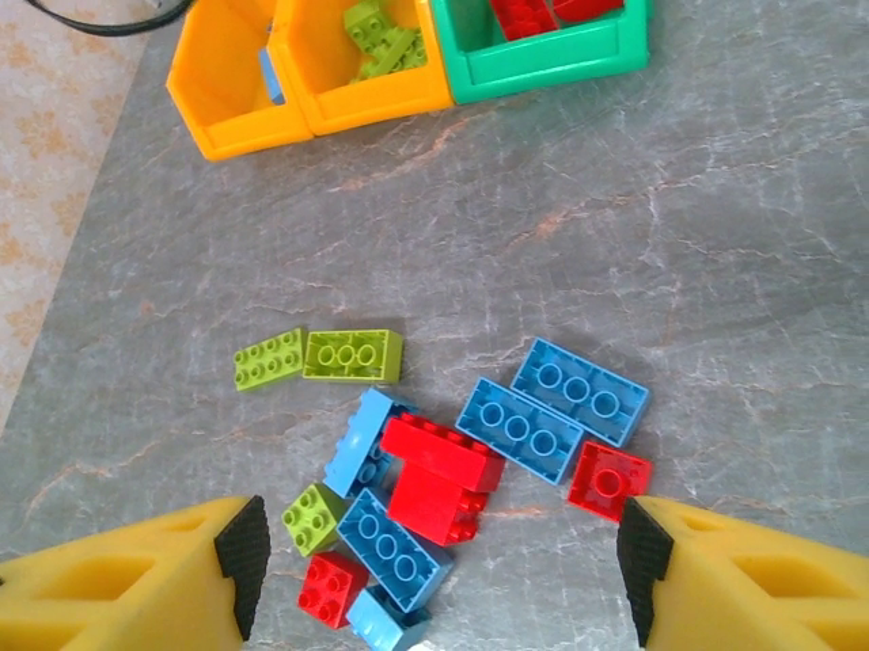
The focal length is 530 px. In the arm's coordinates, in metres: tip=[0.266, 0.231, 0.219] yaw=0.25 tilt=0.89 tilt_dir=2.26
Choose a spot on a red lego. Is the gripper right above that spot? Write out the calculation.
Red lego: at (611, 475)
Where the gripper would land: (632, 506)
Error right in the image ≈ -0.006 m
Error up in the image ≈ 0.015 m
Image right, in the arm's axes = (cos(yaw), sin(yaw)) = (cos(0.25), sin(0.25)) = (0.969, 0.247)
Image up, in the arm's axes = (-sin(yaw), cos(yaw)) = (-0.247, 0.969)
Move = error right · image right + error up · image up = -0.006 · (0.969, 0.247) + 0.015 · (-0.247, 0.969) = (-0.010, 0.013) m
Goal = tip + move = (0.266, 0.231) + (-0.010, 0.013) = (0.256, 0.244) m
Length of the move = √((-0.010)² + 0.013²) = 0.016 m
Lined up (within 0.02 m)? 0.016 < 0.02, so yes
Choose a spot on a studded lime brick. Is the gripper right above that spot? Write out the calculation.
Studded lime brick: at (276, 358)
Where the gripper would land: (632, 506)
Error right in the image ≈ -0.236 m
Error up in the image ≈ 0.103 m
Image right, in the arm's axes = (cos(yaw), sin(yaw)) = (cos(0.25), sin(0.25)) = (0.969, 0.247)
Image up, in the arm's axes = (-sin(yaw), cos(yaw)) = (-0.247, 0.969)
Move = error right · image right + error up · image up = -0.236 · (0.969, 0.247) + 0.103 · (-0.247, 0.969) = (-0.254, 0.042) m
Goal = tip + move = (0.266, 0.231) + (-0.254, 0.042) = (0.012, 0.273) m
Length of the move = √((-0.254)² + 0.042²) = 0.257 m
Lined up (within 0.02 m)? 0.257 ≥ 0.02, so no
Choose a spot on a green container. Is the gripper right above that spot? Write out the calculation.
Green container: at (490, 67)
Where the gripper would land: (632, 506)
Error right in the image ≈ -0.047 m
Error up in the image ≈ 0.259 m
Image right, in the arm's axes = (cos(yaw), sin(yaw)) = (cos(0.25), sin(0.25)) = (0.969, 0.247)
Image up, in the arm's axes = (-sin(yaw), cos(yaw)) = (-0.247, 0.969)
Move = error right · image right + error up · image up = -0.047 · (0.969, 0.247) + 0.259 · (-0.247, 0.969) = (-0.110, 0.239) m
Goal = tip + move = (0.266, 0.231) + (-0.110, 0.239) = (0.156, 0.470) m
Length of the move = √((-0.110)² + 0.239²) = 0.263 m
Lined up (within 0.02 m)? 0.263 ≥ 0.02, so no
